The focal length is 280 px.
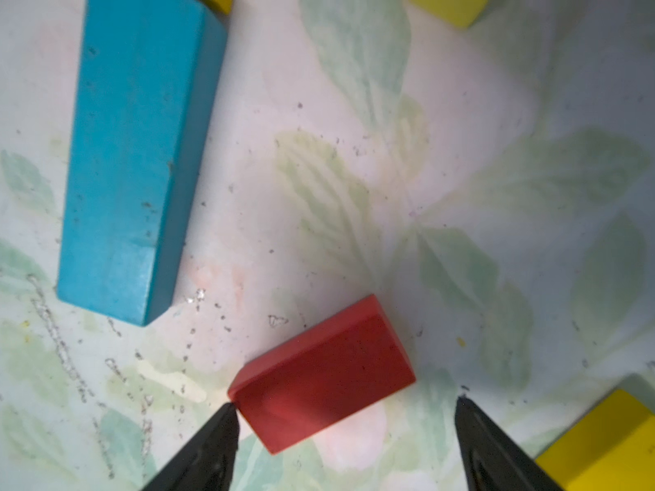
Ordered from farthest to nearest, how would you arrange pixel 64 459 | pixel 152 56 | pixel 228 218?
pixel 64 459 → pixel 228 218 → pixel 152 56

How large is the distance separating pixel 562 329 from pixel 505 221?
48 mm

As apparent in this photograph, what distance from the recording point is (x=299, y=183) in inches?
3.67

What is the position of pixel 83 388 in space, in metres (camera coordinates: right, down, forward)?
(-0.100, 0.055, 0.115)

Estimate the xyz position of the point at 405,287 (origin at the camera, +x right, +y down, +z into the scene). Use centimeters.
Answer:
(2.8, 1.4, 9.9)

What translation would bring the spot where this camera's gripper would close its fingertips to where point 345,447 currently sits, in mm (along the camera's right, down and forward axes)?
(4, 28, 22)

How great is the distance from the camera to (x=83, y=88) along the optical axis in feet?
0.255

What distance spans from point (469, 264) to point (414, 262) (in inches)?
0.78

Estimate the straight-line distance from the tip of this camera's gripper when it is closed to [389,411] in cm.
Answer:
3.0

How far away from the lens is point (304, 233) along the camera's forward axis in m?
0.097

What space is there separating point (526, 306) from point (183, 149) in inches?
4.95

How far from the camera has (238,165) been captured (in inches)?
3.65

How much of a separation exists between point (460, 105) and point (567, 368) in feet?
0.337

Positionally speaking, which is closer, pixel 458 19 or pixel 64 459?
pixel 458 19

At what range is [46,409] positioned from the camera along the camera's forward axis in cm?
11.8

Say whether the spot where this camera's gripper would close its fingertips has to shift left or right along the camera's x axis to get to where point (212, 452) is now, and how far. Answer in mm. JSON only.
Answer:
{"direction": "left", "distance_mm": 36}

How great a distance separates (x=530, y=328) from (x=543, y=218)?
3.9 cm

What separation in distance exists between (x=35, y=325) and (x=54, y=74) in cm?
8.6

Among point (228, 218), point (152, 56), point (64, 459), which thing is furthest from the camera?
point (64, 459)

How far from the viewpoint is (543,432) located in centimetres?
11.2

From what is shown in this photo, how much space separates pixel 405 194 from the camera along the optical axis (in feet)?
0.303

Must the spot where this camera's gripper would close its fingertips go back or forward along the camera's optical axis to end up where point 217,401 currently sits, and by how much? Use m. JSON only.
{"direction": "forward", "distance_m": 0.019}

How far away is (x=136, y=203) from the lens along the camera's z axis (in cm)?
8.4

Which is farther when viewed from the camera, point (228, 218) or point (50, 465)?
point (50, 465)

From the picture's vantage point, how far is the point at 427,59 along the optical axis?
83mm

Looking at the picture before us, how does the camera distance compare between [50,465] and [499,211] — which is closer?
[499,211]

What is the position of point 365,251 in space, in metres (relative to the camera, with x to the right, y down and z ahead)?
(0.014, 0.002, 0.097)
